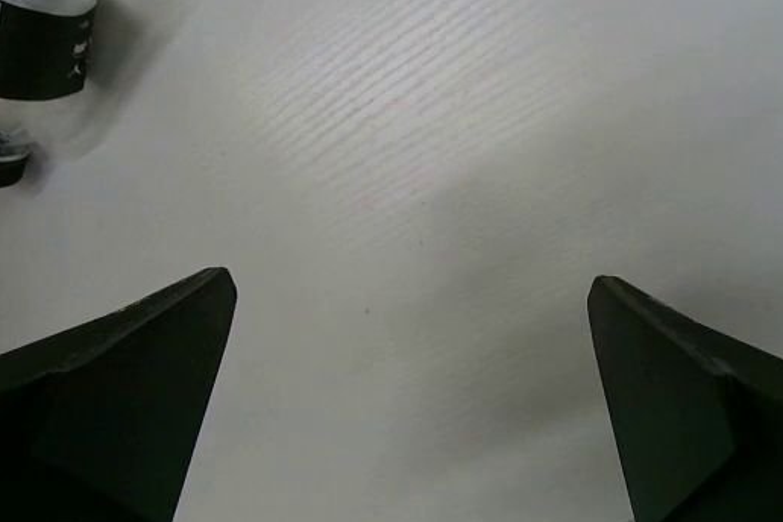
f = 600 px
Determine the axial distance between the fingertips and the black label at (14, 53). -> About 12 centimeters, forward only.
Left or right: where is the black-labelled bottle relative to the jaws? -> Pretty sure it's left.
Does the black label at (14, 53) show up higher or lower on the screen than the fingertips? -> The black label at (14, 53) is higher in the image.
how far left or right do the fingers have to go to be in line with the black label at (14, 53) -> Looks like 16 centimeters left.
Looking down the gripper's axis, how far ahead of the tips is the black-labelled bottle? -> Roughly 13 centimeters ahead of the tips.
